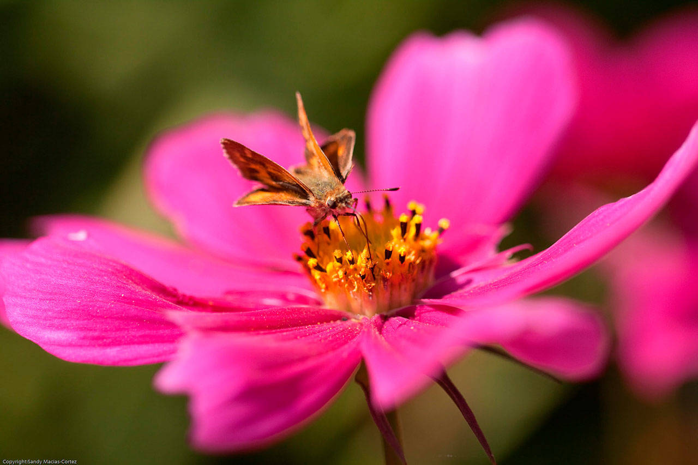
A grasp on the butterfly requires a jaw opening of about 14 mm.
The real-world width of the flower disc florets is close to 15 mm.
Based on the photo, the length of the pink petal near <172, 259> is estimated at 35 mm.
